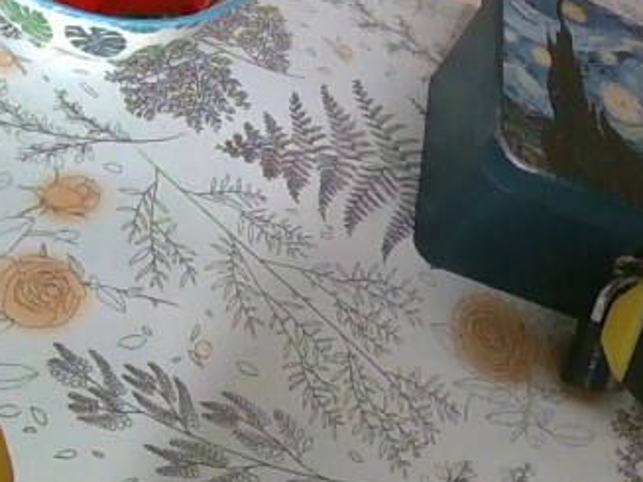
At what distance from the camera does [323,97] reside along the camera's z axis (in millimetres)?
357

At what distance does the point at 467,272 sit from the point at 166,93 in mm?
148

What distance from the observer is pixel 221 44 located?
0.351 meters

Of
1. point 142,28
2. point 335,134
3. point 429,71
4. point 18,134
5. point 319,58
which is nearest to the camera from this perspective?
point 142,28

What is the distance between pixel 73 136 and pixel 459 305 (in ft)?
0.550

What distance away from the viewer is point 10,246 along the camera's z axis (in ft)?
0.867

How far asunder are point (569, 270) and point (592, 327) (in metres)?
0.025

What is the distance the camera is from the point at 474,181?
11.30 inches

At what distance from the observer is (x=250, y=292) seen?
0.289 metres

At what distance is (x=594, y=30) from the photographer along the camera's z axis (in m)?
0.337

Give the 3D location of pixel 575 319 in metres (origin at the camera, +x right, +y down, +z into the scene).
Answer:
(0.114, 0.035, 0.341)

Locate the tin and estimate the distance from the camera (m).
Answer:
(624, 152), 0.295 m

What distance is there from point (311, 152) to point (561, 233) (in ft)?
0.368

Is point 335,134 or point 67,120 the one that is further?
point 335,134

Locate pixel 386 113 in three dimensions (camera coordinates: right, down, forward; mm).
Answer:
(32, -62, 368)

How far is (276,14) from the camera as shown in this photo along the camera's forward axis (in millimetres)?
377

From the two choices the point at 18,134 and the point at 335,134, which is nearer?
the point at 18,134

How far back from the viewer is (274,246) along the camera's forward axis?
0.303m
